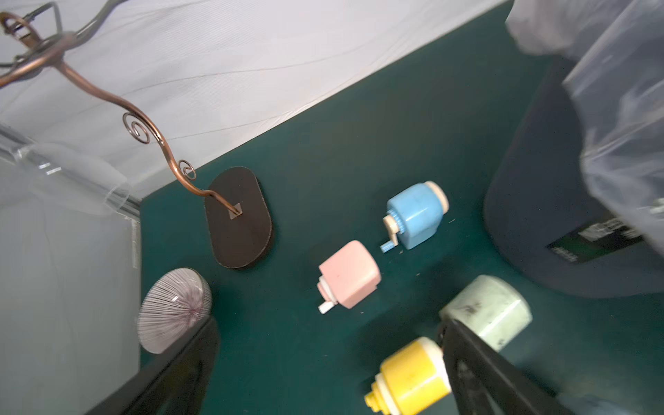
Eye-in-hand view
Operator: 200 mm of clearance, enough for the blue sharpener at (417,216)? Reply YES or NO.
Robot: YES
Operator: Distance of the blue sharpener at (417,216) from the lens? No need to be exact.
Robot: 302 mm
